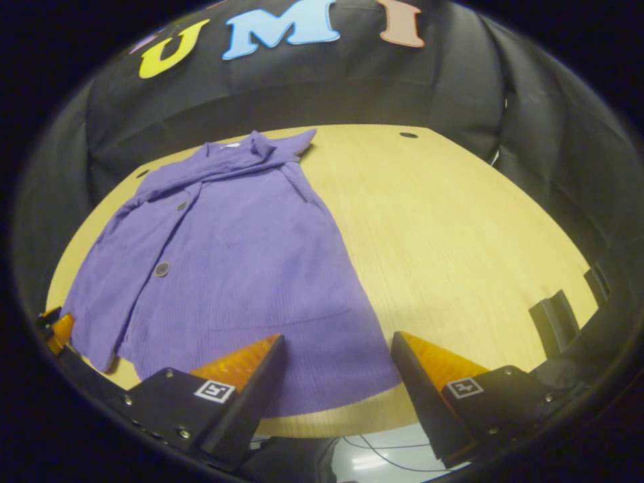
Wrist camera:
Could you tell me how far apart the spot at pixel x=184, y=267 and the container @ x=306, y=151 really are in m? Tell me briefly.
I can't see the container here.
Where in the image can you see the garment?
x=229, y=255
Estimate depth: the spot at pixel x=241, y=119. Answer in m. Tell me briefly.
Somewhere near 0.547m.
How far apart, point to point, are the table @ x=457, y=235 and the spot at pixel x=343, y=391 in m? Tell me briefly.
Estimated: 0.204m.
